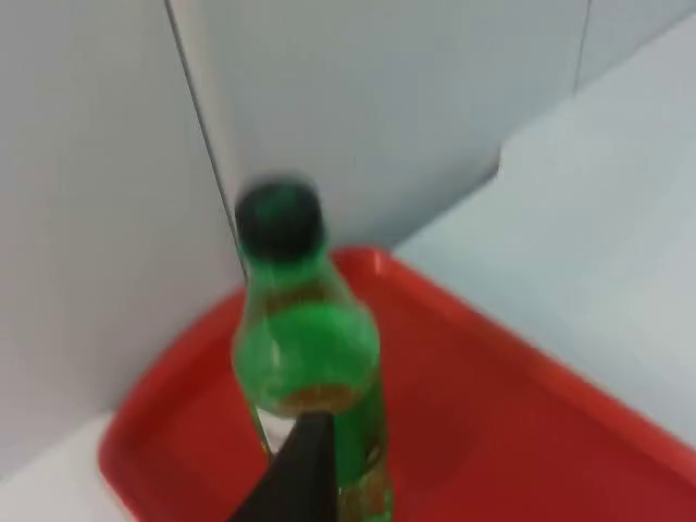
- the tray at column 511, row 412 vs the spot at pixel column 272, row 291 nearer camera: The spot at pixel column 272, row 291
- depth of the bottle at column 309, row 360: 10in
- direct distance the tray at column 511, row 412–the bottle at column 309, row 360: 9in
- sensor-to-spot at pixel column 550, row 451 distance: 16in
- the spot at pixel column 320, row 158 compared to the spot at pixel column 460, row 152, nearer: The spot at pixel column 320, row 158
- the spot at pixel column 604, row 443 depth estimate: 16in
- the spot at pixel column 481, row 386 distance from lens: 18in
